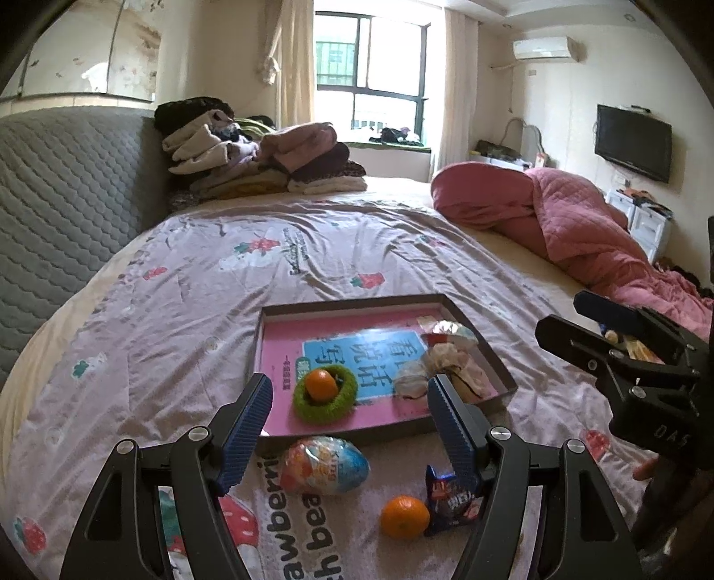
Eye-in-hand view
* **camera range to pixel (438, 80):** 229.1 cm
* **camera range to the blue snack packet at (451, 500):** 18.2 cm
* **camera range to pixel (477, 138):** 262.2 cm
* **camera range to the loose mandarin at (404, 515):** 17.2 cm
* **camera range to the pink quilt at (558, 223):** 62.3 cm
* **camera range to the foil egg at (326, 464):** 19.5 cm
